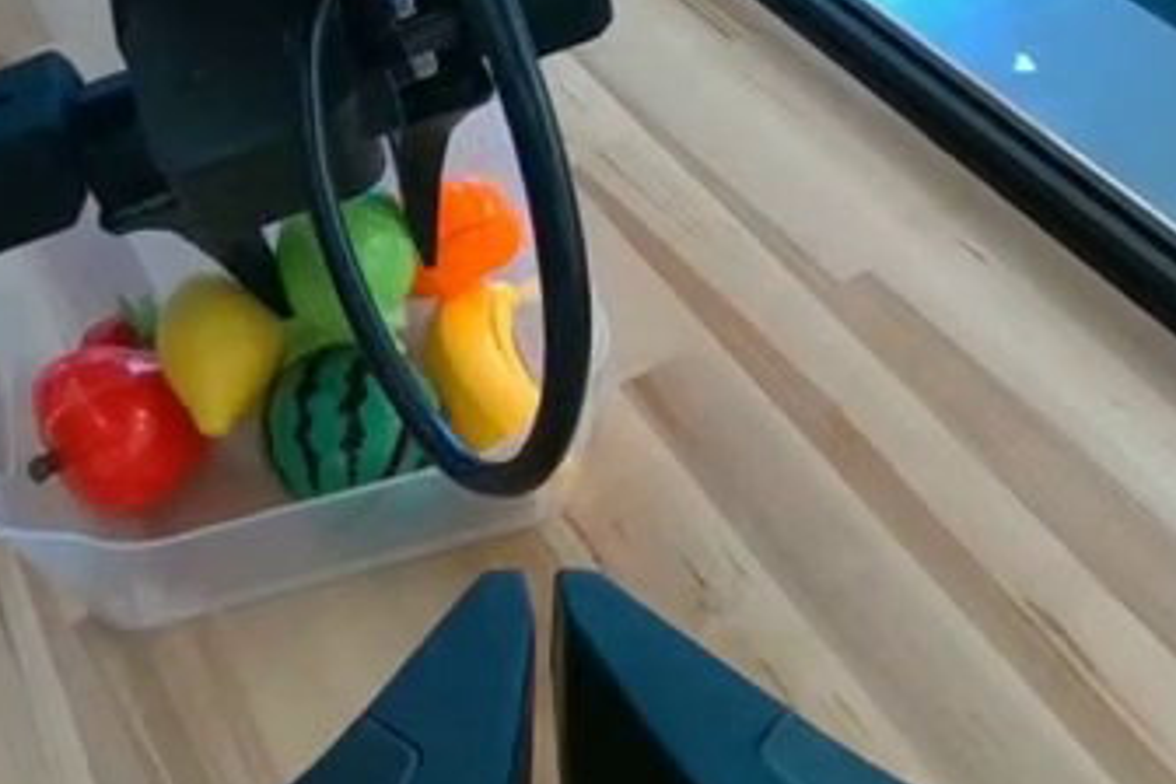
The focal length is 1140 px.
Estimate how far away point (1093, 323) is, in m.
0.43
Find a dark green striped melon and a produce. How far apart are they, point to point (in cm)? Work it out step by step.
Dark green striped melon: pixel (341, 442), depth ≈ 36.5 cm
Produce: pixel (218, 327), depth ≈ 37.4 cm
Gap across the image ≈ 5.6 cm
Depth gap = 37.4 - 36.5 = 0.9 cm
Total distance = sqrt(gap across the image^2 + depth gap^2) = sqrt(5.6^2 + 0.9^2) = 5.7 cm
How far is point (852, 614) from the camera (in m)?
0.37
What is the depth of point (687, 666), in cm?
8.4
